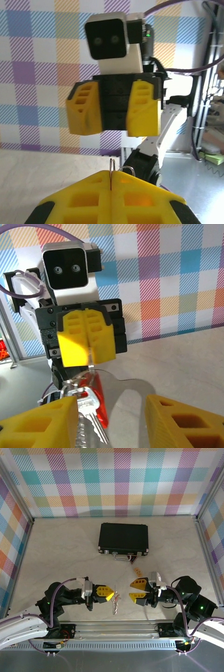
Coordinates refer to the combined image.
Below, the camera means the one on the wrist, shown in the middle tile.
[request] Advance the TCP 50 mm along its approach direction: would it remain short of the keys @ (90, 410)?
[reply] nope
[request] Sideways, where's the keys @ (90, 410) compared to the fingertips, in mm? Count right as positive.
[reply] -15
